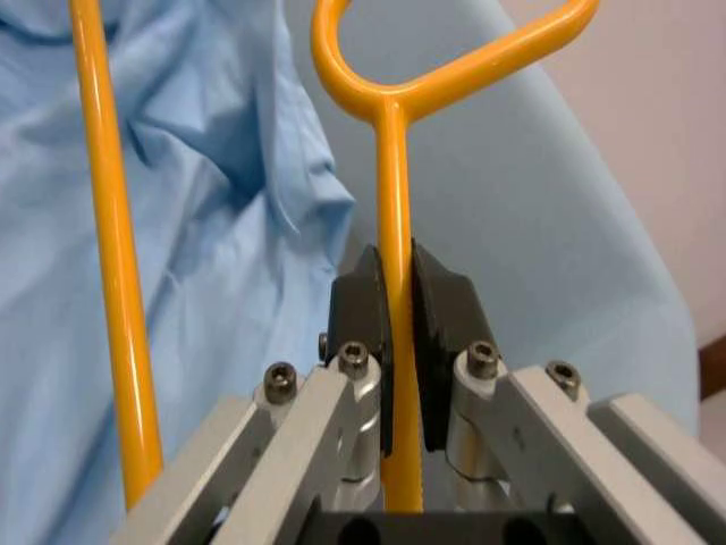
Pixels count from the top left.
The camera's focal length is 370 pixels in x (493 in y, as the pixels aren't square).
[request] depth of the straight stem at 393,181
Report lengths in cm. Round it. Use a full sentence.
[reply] From the viewpoint of this photo, the straight stem at 393,181 is 13 cm away.
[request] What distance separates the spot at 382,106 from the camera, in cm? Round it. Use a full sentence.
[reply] The distance between the lens and the spot at 382,106 is 14 cm.
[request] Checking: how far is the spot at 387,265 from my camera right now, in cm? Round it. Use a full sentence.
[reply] Looking through the camera, the spot at 387,265 is about 13 cm away.
